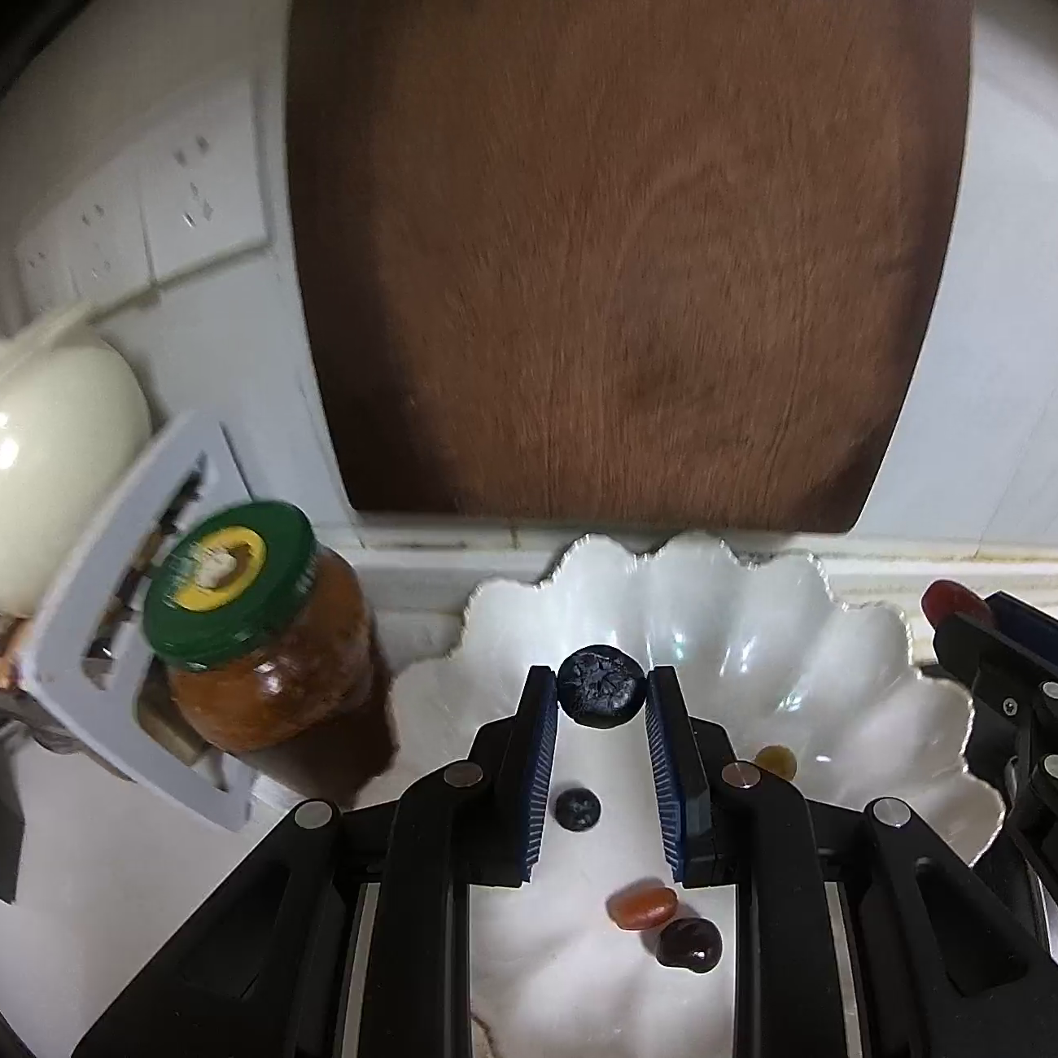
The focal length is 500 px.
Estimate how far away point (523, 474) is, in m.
0.227
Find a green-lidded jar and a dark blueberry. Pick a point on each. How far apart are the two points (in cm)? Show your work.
Green-lidded jar: at (265, 636), depth ≈ 14.0 cm
Dark blueberry: at (601, 686), depth ≈ 11.8 cm
Gap across the image ≈ 11.3 cm
Depth gap = 14.0 - 11.8 = 2.2 cm
Total distance = sqrt(gap across the image^2 + depth gap^2) = sqrt(11.3^2 + 2.2^2) = 11.5 cm
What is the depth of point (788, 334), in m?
0.178
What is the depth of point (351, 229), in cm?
14.5
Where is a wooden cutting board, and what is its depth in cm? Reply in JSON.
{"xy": [623, 261], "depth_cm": 16.1}
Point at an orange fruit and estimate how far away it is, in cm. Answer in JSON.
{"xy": [644, 906], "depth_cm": 17.9}
